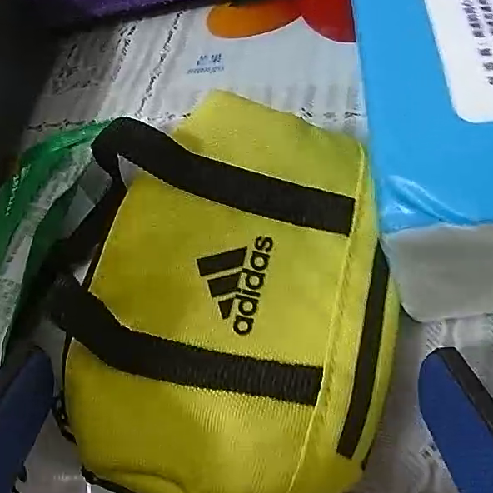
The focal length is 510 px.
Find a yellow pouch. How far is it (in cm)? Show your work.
Position in the image: (232, 324)
Edges: (89, 269), (392, 355)
Span in pixels = √((392 - 89)² + (355 - 269)²) = 315 px
Real span ≈ 7.5 cm
Depth = focal length · real span / span in pixels = 510 · 7.5 / 315 = 12.1 cm
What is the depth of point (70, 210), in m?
0.145
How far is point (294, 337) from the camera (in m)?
0.118
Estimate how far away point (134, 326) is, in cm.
11.4
